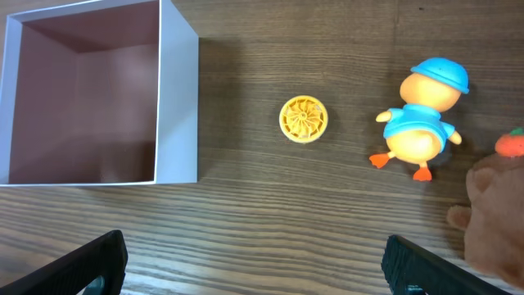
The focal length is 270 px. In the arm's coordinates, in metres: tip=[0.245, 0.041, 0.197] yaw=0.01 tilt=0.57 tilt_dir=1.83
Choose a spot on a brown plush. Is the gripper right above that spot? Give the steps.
Brown plush: pixel (492, 220)
Where the gripper would land: (290, 199)
Error right in the picture: about 0.174 m
Error up in the picture: about -0.012 m
Picture right, in the arm's axes = (cos(yaw), sin(yaw)) = (cos(0.01), sin(0.01)) = (1.000, 0.010)
Picture up, in the arm's axes = (-sin(yaw), cos(yaw)) = (-0.010, 1.000)
Move = error right * picture right + error up * picture up = 0.174 * (1.000, 0.010) + (-0.012) * (-0.010, 1.000) = (0.174, -0.010) m
New position = tip + move = (0.245, 0.041) + (0.174, -0.010) = (0.419, 0.031) m
Length of the move = sqrt(0.174^2 + (-0.010)^2) = 0.174 m
Lined up (within 0.02 m)? 0.174 >= 0.02, so no
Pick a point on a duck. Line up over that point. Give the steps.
Duck: pixel (417, 133)
Where the gripper would land: (290, 199)
Error right in the picture: about 0.120 m
Error up in the picture: about 0.064 m
Picture right, in the arm's axes = (cos(yaw), sin(yaw)) = (cos(0.01), sin(0.01)) = (1.000, 0.010)
Picture up, in the arm's axes = (-sin(yaw), cos(yaw)) = (-0.010, 1.000)
Move = error right * picture right + error up * picture up = 0.120 * (1.000, 0.010) + 0.064 * (-0.010, 1.000) = (0.119, 0.065) m
New position = tip + move = (0.245, 0.041) + (0.119, 0.065) = (0.364, 0.106) m
Length of the move = sqrt(0.119^2 + 0.065^2) = 0.136 m
Lined up before the move (within 0.02 m)? 0.136 >= 0.02, so no
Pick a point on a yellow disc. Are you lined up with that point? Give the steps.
Yellow disc: pixel (303, 119)
Where the gripper would land: (290, 199)
Error right in the picture: about 0.016 m
Error up in the picture: about 0.087 m
Picture right, in the arm's axes = (cos(yaw), sin(yaw)) = (cos(0.01), sin(0.01)) = (1.000, 0.010)
Picture up, in the arm's axes = (-sin(yaw), cos(yaw)) = (-0.010, 1.000)
Move = error right * picture right + error up * picture up = 0.016 * (1.000, 0.010) + 0.087 * (-0.010, 1.000) = (0.015, 0.087) m
New position = tip + move = (0.245, 0.041) + (0.015, 0.087) = (0.260, 0.128) m
Length of the move = sqrt(0.015^2 + 0.087^2) = 0.088 m
Lined up (within 0.02 m)? 0.088 >= 0.02, so no
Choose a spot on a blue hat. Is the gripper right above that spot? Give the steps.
Blue hat: pixel (443, 70)
Where the gripper would land: (290, 199)
Error right in the picture: about 0.144 m
Error up in the picture: about 0.123 m
Picture right, in the arm's axes = (cos(yaw), sin(yaw)) = (cos(0.01), sin(0.01)) = (1.000, 0.010)
Picture up, in the arm's axes = (-sin(yaw), cos(yaw)) = (-0.010, 1.000)
Move = error right * picture right + error up * picture up = 0.144 * (1.000, 0.010) + 0.123 * (-0.010, 1.000) = (0.143, 0.124) m
New position = tip + move = (0.245, 0.041) + (0.143, 0.124) = (0.388, 0.165) m
Length of the move = sqrt(0.143^2 + 0.124^2) = 0.189 m
Lined up (within 0.02 m)? 0.189 >= 0.02, so no
